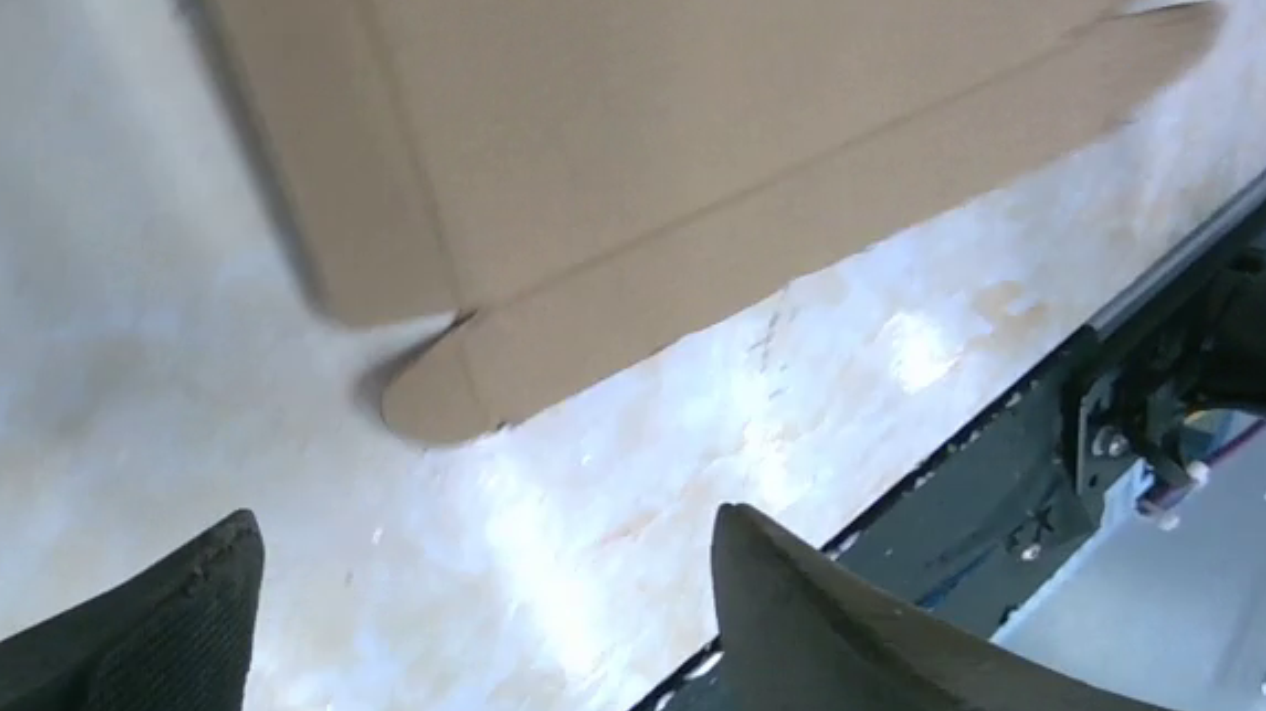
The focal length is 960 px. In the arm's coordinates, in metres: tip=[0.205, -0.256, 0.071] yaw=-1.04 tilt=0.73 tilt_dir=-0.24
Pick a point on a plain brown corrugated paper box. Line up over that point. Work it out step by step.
Plain brown corrugated paper box: pixel (624, 89)
Going straight down, the gripper lands at: (339, 408)
Error right in the image ≈ 0.068 m
Error up in the image ≈ 0.061 m
Image right, in the arm's axes = (cos(yaw), sin(yaw)) = (cos(-1.04), sin(-1.04)) = (0.506, -0.862)
Image up, in the arm's axes = (-sin(yaw), cos(yaw)) = (0.862, 0.506)
Move = error right × image right + error up × image up = 0.068 × (0.506, -0.862) + 0.061 × (0.862, 0.506) = (0.087, -0.028) m
Goal = tip + move = (0.205, -0.256) + (0.087, -0.028) = (0.292, -0.284) m
Length of the move = √(0.087² + (-0.028)²) = 0.091 m
Lined up before the move (within 0.02 m)? 0.091 ≥ 0.02, so no
